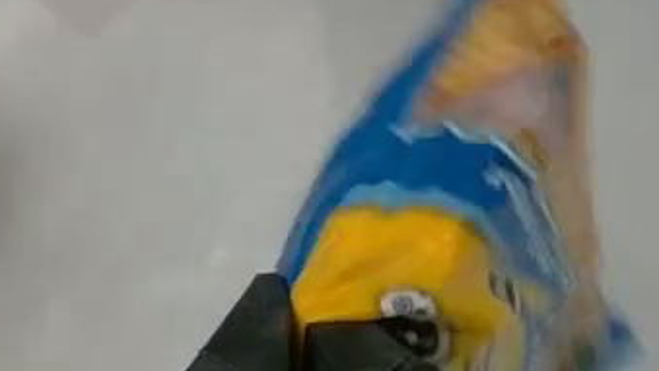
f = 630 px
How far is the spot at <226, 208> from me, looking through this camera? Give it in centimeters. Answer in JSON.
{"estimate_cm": 26.6}

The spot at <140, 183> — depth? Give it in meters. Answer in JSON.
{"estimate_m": 0.279}

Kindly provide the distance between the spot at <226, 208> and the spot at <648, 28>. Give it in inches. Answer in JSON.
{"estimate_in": 8.2}

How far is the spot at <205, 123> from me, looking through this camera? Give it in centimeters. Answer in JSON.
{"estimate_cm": 29.9}

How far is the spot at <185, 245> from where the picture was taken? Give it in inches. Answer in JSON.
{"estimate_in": 10.0}

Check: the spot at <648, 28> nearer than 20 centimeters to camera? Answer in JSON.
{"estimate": false}

